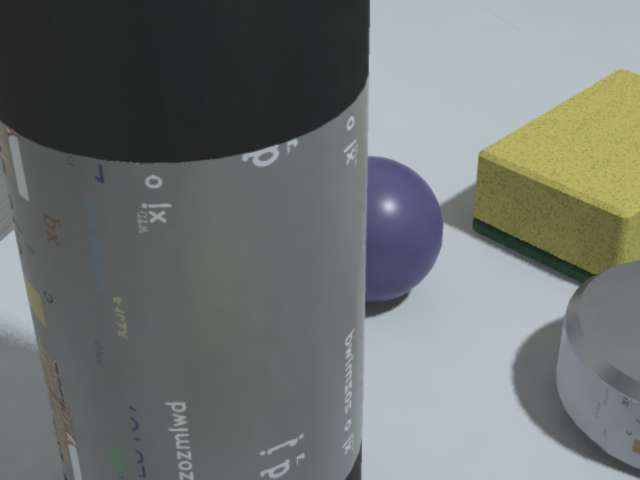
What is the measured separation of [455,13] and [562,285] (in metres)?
0.280

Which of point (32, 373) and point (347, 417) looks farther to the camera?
point (32, 373)

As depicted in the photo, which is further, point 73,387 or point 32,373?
point 32,373

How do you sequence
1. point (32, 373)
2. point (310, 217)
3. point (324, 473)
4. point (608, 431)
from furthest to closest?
point (32, 373) > point (608, 431) > point (324, 473) > point (310, 217)

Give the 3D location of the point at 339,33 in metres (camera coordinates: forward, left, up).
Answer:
(0.223, -0.004, 0.042)

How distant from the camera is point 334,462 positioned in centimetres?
29.1

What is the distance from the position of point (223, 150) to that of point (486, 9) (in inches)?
19.30

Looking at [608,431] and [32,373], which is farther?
[32,373]

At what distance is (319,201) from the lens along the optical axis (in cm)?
24.0

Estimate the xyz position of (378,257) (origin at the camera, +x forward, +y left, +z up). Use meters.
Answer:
(0.399, -0.021, -0.006)

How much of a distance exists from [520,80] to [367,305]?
21.8 cm

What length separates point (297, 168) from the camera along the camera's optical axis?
23.0cm

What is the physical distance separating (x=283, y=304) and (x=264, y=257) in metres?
0.015

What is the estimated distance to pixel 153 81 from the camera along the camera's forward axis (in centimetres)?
20.8

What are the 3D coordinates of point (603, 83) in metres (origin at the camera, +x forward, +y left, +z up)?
(0.501, -0.131, 0.072)

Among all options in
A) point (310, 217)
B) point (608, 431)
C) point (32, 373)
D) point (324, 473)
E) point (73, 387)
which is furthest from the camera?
point (32, 373)

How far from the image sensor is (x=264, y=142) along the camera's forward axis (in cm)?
22.2

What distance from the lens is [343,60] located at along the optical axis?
0.229 m

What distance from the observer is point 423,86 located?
0.589m

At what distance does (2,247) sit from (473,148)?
0.227 metres

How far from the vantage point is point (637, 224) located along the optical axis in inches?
16.53

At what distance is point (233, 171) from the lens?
0.729ft
